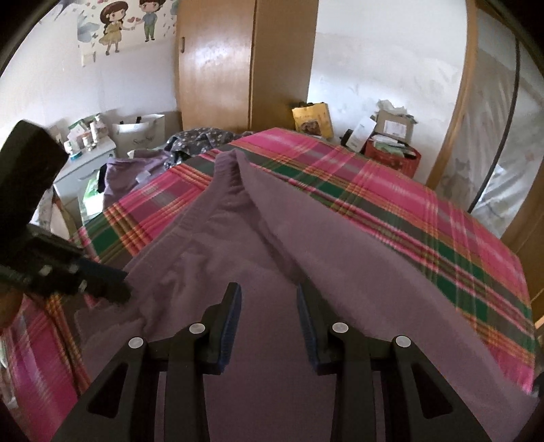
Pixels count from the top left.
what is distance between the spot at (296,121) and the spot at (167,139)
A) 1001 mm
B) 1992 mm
A) 1001 mm
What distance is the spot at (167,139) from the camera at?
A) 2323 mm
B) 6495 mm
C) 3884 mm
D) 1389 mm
D) 1389 mm
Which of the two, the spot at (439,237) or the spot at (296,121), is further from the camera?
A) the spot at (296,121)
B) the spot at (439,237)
A) the spot at (296,121)
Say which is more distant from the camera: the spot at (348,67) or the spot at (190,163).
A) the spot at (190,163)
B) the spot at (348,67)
B) the spot at (348,67)
